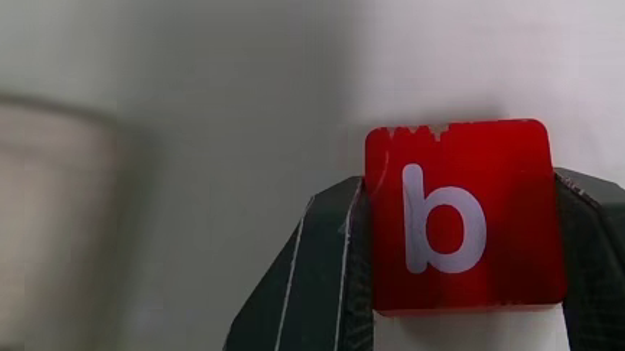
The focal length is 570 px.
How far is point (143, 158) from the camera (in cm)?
11.5
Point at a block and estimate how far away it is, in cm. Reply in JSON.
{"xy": [466, 230], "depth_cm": 9.2}
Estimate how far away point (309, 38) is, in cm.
12.7
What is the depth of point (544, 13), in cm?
13.0
